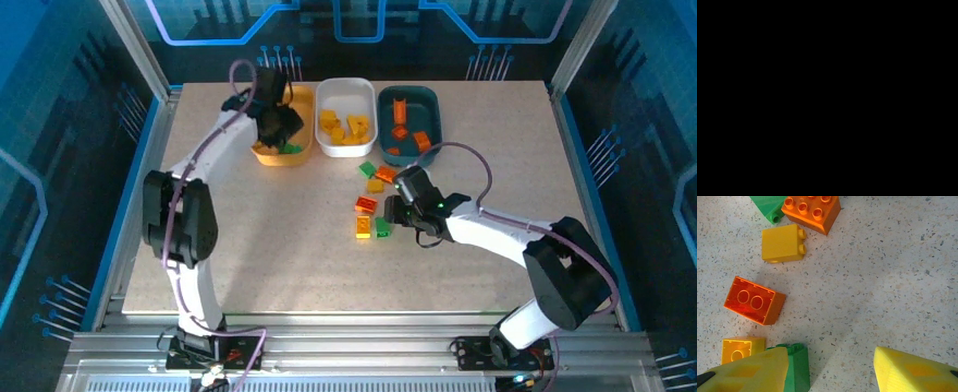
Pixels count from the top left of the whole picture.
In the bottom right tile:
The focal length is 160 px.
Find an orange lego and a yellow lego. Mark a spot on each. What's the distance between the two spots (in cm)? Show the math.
Orange lego: at (754, 301), depth ≈ 14.8 cm
Yellow lego: at (783, 244), depth ≈ 15.4 cm
Offset across the image ≈ 6.0 cm
Depth offset = 15.4 − 14.8 = 0.6 cm
Distance = √(offset across the image² + depth offset²) = √(6.0² + 0.6²) = 6.0 cm
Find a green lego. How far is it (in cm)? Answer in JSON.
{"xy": [799, 368], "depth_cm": 13.0}
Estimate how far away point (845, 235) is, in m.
0.156
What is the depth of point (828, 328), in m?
0.150
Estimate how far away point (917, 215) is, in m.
0.144
